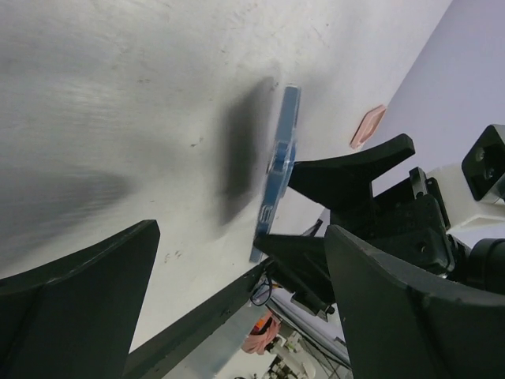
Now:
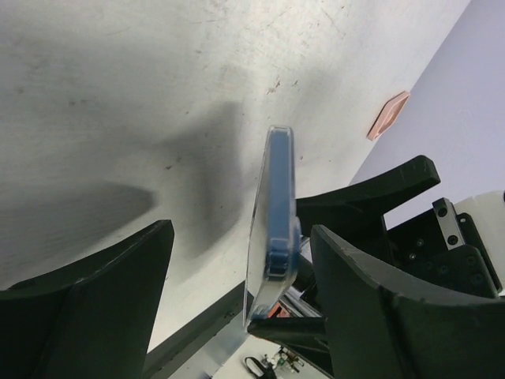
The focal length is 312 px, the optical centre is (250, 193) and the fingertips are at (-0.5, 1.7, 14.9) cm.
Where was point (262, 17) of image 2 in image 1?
[268, 28]
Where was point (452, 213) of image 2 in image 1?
[423, 178]
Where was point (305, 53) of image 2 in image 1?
[298, 60]
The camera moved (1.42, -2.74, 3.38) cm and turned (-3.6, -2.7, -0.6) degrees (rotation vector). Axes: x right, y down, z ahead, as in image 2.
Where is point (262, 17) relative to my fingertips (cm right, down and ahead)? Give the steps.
Match in image 1: (268, 28)
Lens distortion: small
Corrected for the turn = (268, 28) rotated by (3.6, 2.7, 0.6) degrees = (286, 2)
Disparity in x = 286 - 262 = 24 px
Pixels from centre = 286 - 250 = 36 px
Depth = (focal length * move right - pixels from centre * move ahead) / disparity = (312 * 1.42 - 36 * 3.38) / 24 = (443.04 - 121.68) / 24 = 321.36 / 24 = 13.4 cm
Right of the camera = (x - centre x) * depth / focal length = (262 - 250) * 13.4 / 312 = 0.5 cm
Down from the camera = (y - centre y) * depth / focal length = (17 - 193) * 13.4 / 312 = -7.6 cm
From the fingertips = (right, down, depth) - fingertips = (0.5, -7.6, 13.4) - (-0.5, 1.7, 14.9) = (1.0, -9.3, -1.5) cm
Would the fingertips close on that exact spot? no
